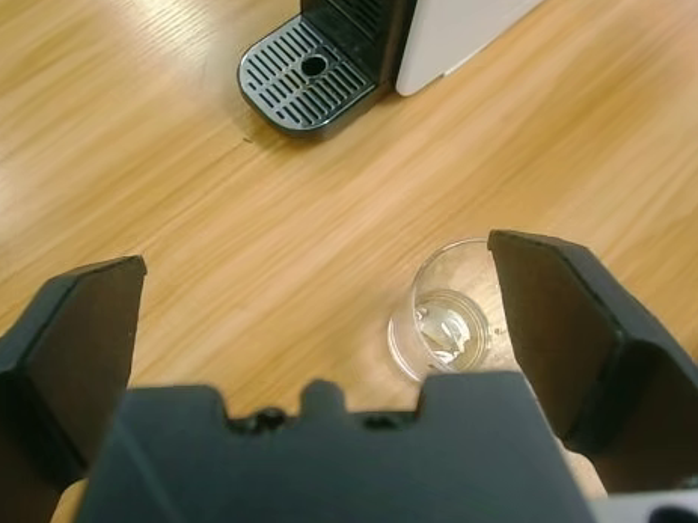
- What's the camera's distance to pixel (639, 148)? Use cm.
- Roughly 35.9 centimetres from the viewpoint.
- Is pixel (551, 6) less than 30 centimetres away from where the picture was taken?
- No
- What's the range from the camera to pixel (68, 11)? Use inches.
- I'd say 14.2 inches.
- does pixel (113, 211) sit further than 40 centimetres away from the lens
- No
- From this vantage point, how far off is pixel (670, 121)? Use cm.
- Approximately 36.9 centimetres.
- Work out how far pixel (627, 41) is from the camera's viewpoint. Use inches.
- The depth is 15.4 inches.
